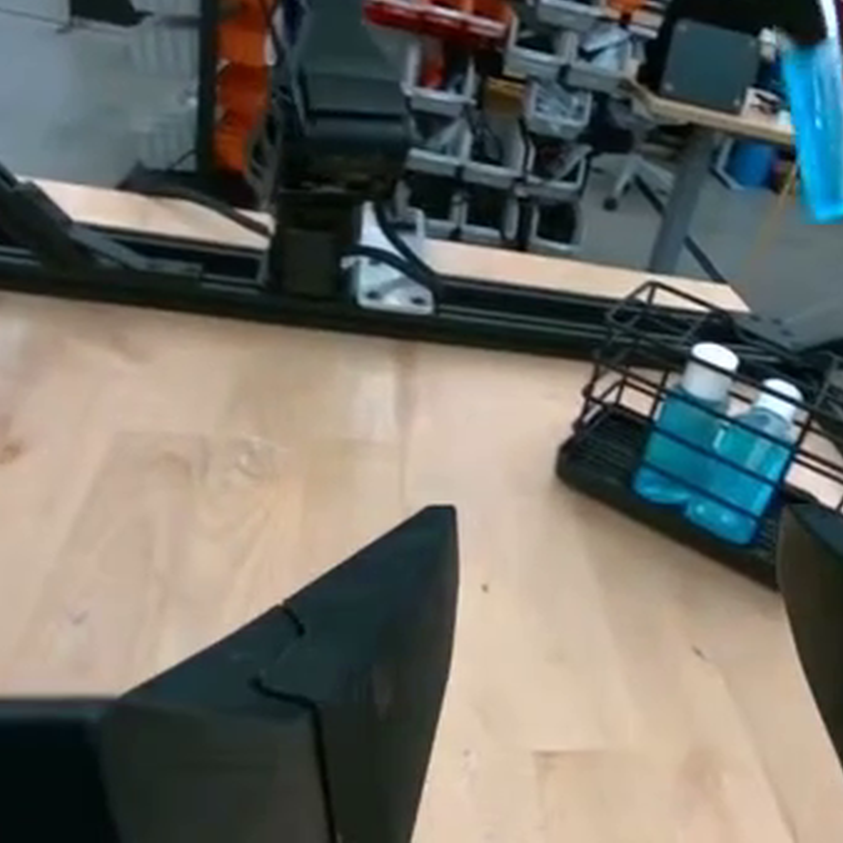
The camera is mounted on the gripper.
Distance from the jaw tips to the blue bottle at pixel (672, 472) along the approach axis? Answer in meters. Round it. 0.28
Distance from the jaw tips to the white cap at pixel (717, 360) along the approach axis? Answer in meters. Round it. 0.29
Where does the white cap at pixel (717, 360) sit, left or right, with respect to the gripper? right
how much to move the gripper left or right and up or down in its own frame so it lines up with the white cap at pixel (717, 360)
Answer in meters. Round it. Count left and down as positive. (-0.08, 0.07)
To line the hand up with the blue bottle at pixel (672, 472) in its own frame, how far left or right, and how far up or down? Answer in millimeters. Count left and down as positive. (-57, 127)
